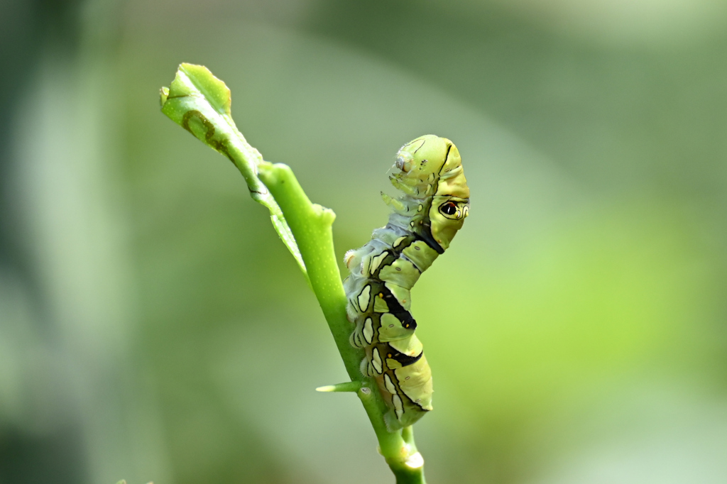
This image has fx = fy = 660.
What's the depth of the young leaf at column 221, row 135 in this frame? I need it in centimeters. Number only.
7.5
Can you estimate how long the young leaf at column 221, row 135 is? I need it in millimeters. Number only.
28
